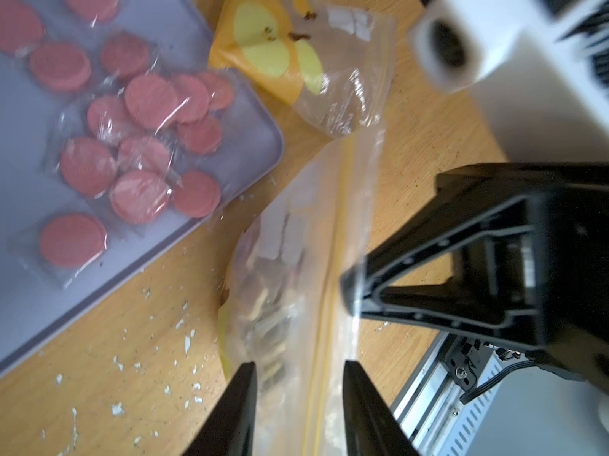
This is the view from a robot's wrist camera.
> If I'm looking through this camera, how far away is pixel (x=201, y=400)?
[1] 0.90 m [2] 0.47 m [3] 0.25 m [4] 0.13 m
[3] 0.25 m
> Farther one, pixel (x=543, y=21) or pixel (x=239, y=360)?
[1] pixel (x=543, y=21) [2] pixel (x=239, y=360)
[2] pixel (x=239, y=360)
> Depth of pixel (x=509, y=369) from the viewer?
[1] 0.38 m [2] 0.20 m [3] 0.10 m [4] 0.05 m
[1] 0.38 m
